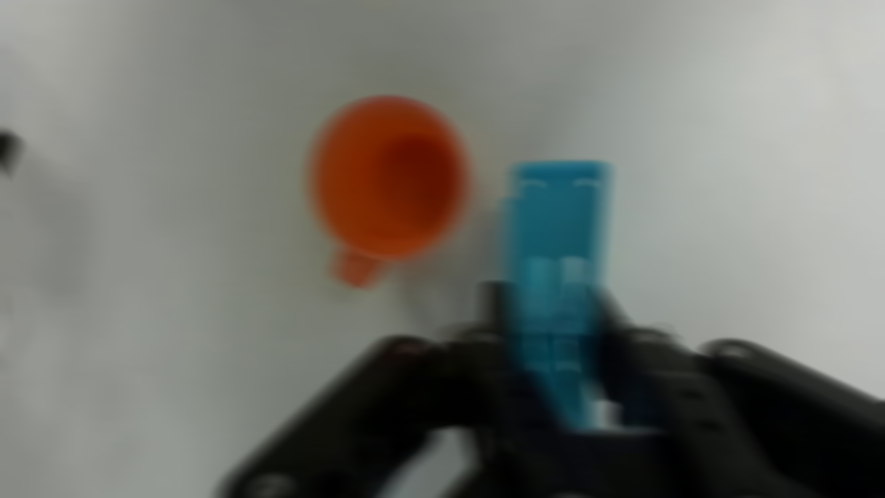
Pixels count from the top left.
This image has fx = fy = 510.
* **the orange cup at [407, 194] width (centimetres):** 6.1
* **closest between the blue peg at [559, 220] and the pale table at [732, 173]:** blue peg
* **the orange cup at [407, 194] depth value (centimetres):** 21.7
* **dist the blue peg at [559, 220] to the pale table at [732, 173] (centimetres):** 10.0
